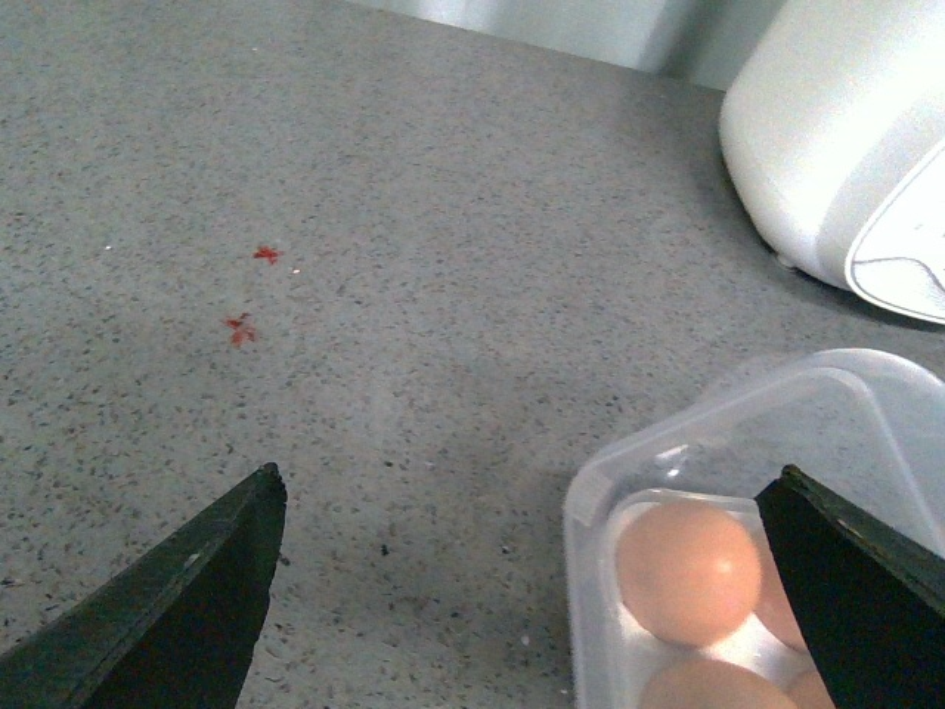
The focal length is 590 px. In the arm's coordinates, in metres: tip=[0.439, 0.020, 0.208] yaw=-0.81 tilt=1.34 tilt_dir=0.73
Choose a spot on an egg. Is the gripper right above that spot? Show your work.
Egg: pixel (687, 557)
Going straight down, the gripper lands at: (435, 697)
Offset right in the image ~ 0.061 m
Offset up in the image ~ 0.022 m
Image right, in the arm's axes = (cos(yaw), sin(yaw)) = (cos(-0.81), sin(-0.81)) = (0.689, -0.724)
Image up, in the arm's axes = (-sin(yaw), cos(yaw)) = (0.724, 0.689)
Move = offset right * image right + offset up * image up = 0.061 * (0.689, -0.724) + 0.022 * (0.724, 0.689) = (0.058, -0.029) m
New position = tip + move = (0.439, 0.020) + (0.058, -0.029) = (0.497, -0.009) m
Length of the move = sqrt(0.058**2 + (-0.029)**2) = 0.065 m
Lined up (within 0.02 m)? 0.065 >= 0.02, so no
